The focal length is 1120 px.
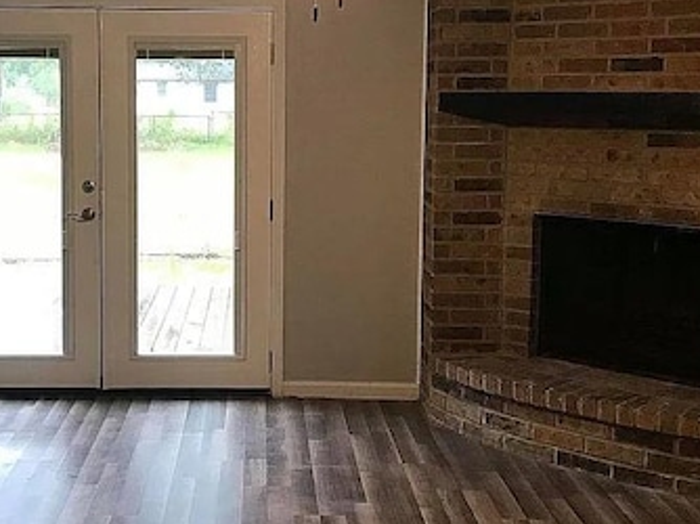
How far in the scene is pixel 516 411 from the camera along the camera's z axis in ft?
15.6

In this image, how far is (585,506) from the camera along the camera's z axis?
4.20 m

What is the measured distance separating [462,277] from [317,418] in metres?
0.93

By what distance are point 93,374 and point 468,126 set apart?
2174 mm

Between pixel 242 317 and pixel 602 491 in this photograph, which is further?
pixel 242 317

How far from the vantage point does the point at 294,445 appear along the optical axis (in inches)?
189

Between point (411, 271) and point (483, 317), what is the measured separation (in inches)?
17.3

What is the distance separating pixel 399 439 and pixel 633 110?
5.55 ft

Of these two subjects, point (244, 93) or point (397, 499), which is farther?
point (244, 93)

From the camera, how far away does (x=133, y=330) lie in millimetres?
5458

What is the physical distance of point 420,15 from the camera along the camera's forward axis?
5266 millimetres

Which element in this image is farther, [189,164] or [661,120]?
[189,164]

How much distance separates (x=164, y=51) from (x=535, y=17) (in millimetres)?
1715

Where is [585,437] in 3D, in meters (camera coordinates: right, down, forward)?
(0.93, 0.69, 4.56)

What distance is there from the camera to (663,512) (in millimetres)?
4177

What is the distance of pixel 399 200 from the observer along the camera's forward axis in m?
5.40

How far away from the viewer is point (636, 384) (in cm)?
476

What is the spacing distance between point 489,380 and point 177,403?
5.00 feet

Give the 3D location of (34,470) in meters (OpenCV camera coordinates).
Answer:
(-1.25, 0.83, 4.38)

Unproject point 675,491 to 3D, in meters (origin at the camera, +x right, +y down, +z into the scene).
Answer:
(1.22, 0.86, 4.37)

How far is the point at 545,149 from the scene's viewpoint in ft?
16.5
